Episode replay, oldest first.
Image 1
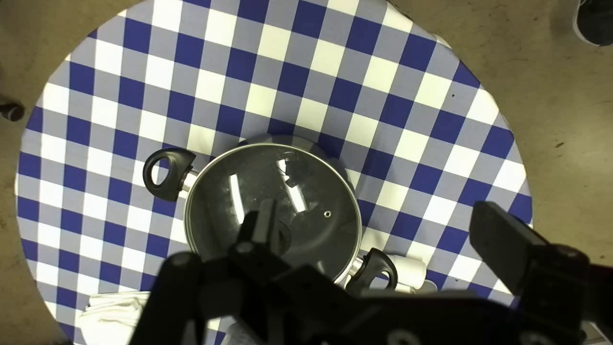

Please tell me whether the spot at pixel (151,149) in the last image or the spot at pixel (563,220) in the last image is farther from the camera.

spot at pixel (563,220) in the last image

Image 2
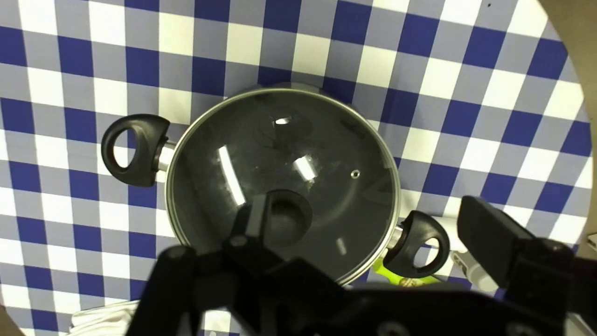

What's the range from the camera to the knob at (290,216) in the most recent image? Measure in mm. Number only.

322

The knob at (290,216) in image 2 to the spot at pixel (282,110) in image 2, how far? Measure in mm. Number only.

145

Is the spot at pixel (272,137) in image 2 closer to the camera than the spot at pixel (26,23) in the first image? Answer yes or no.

yes

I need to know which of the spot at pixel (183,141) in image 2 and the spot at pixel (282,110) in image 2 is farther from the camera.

spot at pixel (282,110) in image 2

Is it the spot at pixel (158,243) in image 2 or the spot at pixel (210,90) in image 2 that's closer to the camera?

spot at pixel (210,90) in image 2

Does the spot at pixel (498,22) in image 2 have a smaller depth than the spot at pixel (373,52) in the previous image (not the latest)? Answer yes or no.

yes

